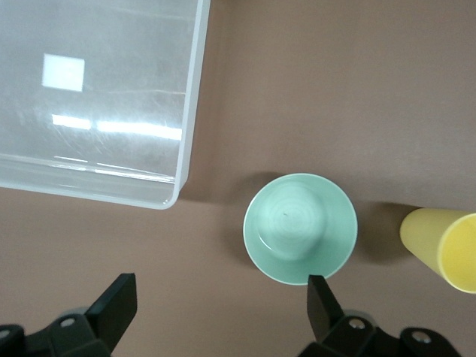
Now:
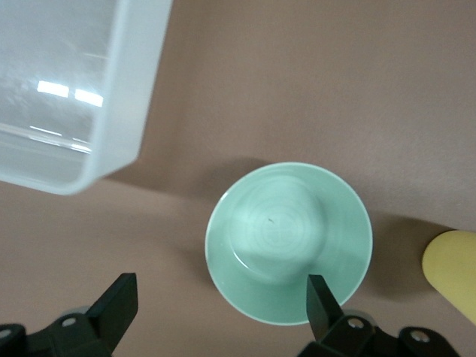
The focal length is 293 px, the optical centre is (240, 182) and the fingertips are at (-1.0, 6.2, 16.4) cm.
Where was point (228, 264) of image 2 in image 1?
[258, 248]
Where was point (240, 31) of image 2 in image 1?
[250, 84]
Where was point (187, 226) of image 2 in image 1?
[227, 225]
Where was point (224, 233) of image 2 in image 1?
[254, 227]
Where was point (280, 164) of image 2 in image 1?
[289, 175]
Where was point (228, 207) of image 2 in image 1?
[255, 208]
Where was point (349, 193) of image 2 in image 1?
[339, 192]
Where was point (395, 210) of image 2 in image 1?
[375, 198]
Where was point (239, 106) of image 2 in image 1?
[255, 136]
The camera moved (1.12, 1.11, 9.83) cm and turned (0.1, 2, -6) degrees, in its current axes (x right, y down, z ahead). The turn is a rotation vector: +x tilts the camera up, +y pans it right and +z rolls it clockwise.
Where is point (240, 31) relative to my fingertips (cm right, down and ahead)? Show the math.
Match in image 1: (250, 84)
Lens distortion: small
With the camera's turn undone = (250, 84) rotated by (-0.1, -2, 6) degrees = (250, 86)
Parallax in y = 86 − 31 = 55 px
Pixels from centre = 86 − 182 = -96 px
Depth = (focal length × move down − pixels from centre × move ahead) / parallax = (293 × 1.11 − (-96) × 9.83) / 55 = (325.23 − (-943.68)) / 55 = 1268.91 / 55 = 23.1 cm
Right of the camera = (x − centre x) × depth / focal length = (240 − 240) × 23.1 / 293 = 0.0 cm
Down from the camera = (y − centre y) × depth / focal length = (31 − 182) × 23.1 / 293 = -11.9 cm
From the fingertips = (right, down, depth) − fingertips = (0.0, -11.9, 23.1) − (-1.0, 6.2, 16.4) = (1.0, -18.1, 6.7) cm
Between the fingers? no
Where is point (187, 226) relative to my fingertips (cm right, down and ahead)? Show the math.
Match in image 1: (227, 225)
Lens distortion: small
With the camera's turn undone = (227, 225) rotated by (-0.1, -2, 6) degrees = (212, 223)
Parallax in x = 212 − 187 = 25 px
Pixels from centre = 212 − 240 = -28 px
Depth = (focal length × move right − pixels from centre × move ahead) / parallax = (293 × 1.12 − (-28) × 9.83) / 25 = (328.16 − (-275.24)) / 25 = 603.4 / 25 = 24.1 cm
Right of the camera = (x − centre x) × depth / focal length = (187 − 240) × 24.1 / 293 = -4.4 cm
Down from the camera = (y − centre y) × depth / focal length = (226 − 182) × 24.1 / 293 = 3.6 cm
From the fingertips = (right, down, depth) − fingertips = (-4.4, 3.6, 24.1) − (-1.0, 6.2, 16.4) = (-3.4, -2.6, 7.7) cm
Between the fingers? no
